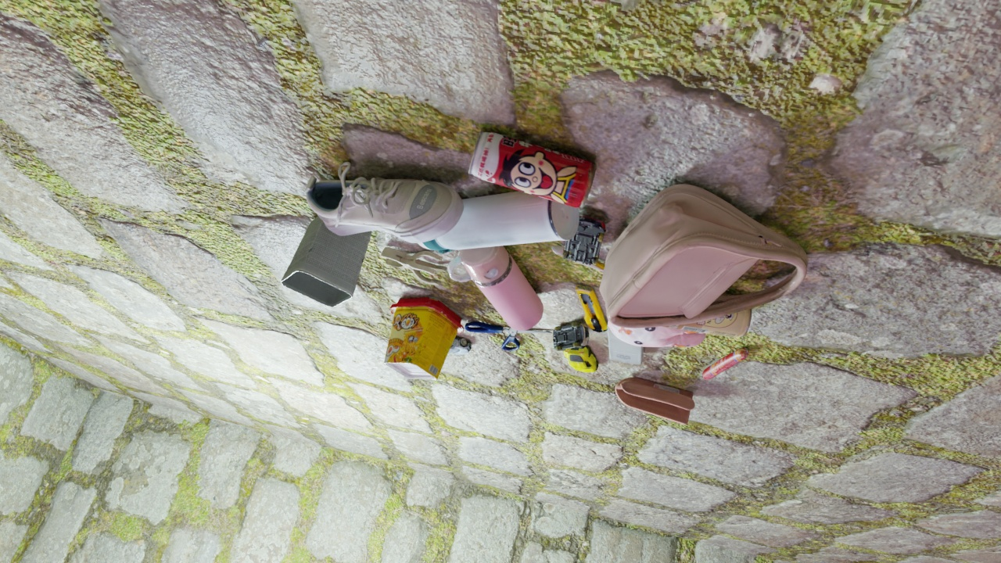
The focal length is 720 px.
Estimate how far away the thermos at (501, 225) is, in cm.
90.6
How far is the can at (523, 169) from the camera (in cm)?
79.1
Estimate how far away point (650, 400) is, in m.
1.315
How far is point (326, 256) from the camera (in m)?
1.022
